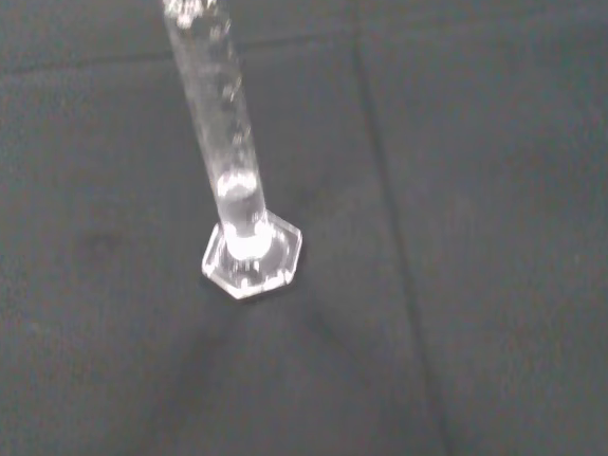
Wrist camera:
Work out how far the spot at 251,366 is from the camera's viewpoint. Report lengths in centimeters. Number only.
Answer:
34.7
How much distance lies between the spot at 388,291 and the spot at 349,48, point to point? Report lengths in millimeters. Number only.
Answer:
242
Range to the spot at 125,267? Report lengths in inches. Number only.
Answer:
15.7
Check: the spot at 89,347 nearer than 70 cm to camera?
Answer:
yes
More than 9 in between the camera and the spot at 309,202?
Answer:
yes
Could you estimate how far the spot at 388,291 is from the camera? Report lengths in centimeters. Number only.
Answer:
37.1
